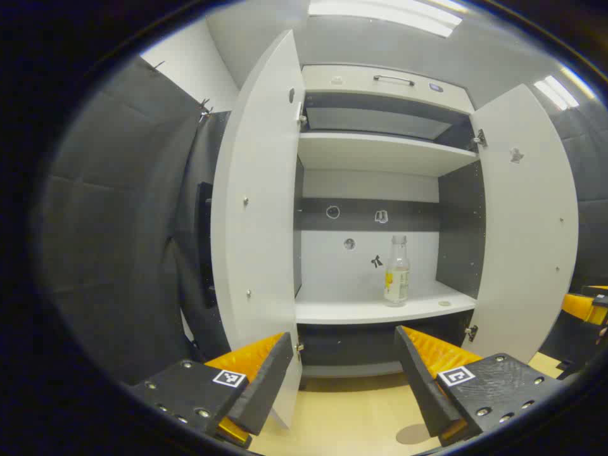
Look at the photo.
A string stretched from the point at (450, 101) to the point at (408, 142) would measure 23.0 cm.
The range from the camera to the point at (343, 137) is 39.2 cm.
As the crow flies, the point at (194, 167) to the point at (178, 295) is 61.9 cm.
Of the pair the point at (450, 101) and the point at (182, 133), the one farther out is the point at (182, 133).
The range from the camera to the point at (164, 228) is 70.8 cm.
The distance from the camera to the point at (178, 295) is 69.6 cm.
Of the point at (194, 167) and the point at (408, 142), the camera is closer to the point at (408, 142).
